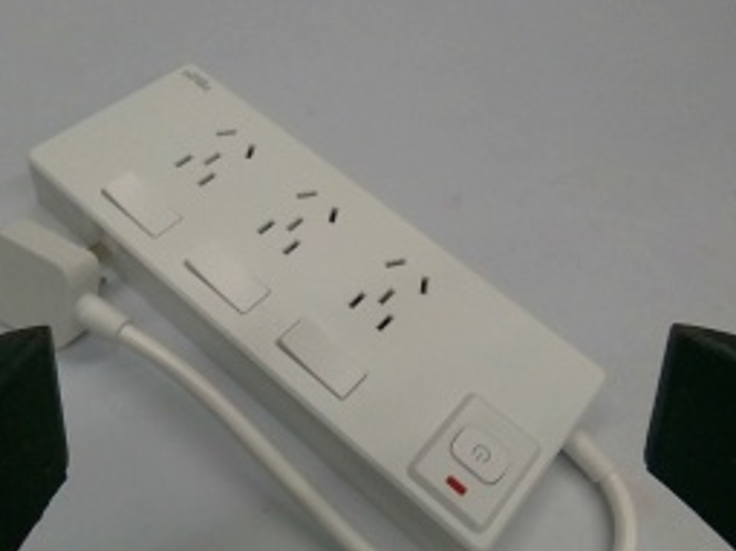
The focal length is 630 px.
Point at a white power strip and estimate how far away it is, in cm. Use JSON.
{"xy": [419, 379], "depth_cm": 20.6}
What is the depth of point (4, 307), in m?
0.21
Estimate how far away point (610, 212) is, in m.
0.29
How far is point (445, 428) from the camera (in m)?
0.20
